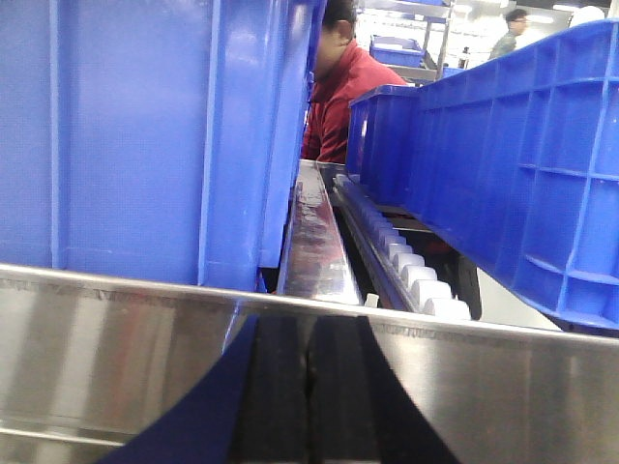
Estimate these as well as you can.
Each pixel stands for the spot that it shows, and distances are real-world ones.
Going straight from point (164,241) to point (348,291) covers 12.9 cm.
Between point (390,378) and point (110,280), the one closer to the camera is point (390,378).
Depth-wise, of point (515,67) and point (164,241), the nearer is point (164,241).
Of point (348,291) and point (355,361), the one nearer the lens is point (355,361).
The distance of point (110,280) from point (515,67) is about 29.0 cm.
Point (505,116) lies at a distance from point (390,378) of about 30.3 cm.
Point (505,116) lies at roughly 34.2 cm from the camera.
